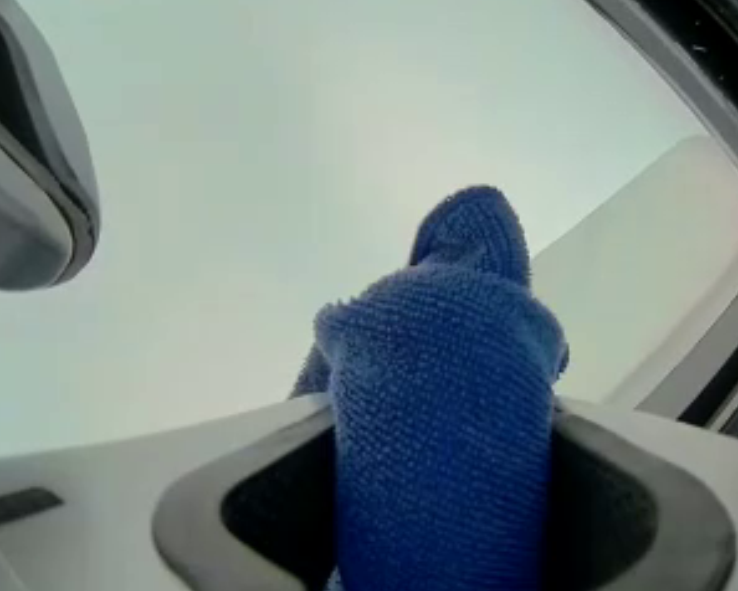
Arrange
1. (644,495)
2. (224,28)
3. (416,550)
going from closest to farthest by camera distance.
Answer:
(644,495) < (416,550) < (224,28)

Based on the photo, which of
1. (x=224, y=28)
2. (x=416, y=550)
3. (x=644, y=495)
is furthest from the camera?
(x=224, y=28)

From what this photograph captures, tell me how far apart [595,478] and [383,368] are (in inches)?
1.91

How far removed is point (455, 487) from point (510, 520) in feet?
0.047

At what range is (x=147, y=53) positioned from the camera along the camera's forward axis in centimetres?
19.4

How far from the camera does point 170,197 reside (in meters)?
0.187

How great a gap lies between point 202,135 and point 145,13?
0.117 meters

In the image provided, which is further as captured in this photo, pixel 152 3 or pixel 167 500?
pixel 152 3

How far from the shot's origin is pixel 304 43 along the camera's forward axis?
0.185m

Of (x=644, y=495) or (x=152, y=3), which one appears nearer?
(x=644, y=495)

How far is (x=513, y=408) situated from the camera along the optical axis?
0.074m

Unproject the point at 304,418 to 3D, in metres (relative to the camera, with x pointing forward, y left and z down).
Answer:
(0.093, 0.016, 0.030)

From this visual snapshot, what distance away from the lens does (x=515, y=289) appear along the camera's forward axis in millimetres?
84

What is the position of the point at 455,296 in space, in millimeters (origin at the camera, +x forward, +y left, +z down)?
(79, -18, 1)

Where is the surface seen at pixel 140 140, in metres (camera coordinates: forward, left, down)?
(0.191, 0.133, -0.080)

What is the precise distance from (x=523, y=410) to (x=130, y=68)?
26.9cm

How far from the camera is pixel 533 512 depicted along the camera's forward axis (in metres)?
0.074

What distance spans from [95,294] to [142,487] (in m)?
0.173

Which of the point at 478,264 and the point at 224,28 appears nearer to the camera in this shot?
the point at 478,264

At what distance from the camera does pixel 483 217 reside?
9.2 cm

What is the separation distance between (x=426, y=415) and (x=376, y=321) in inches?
0.90

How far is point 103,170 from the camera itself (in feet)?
0.631

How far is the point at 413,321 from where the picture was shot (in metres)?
0.081
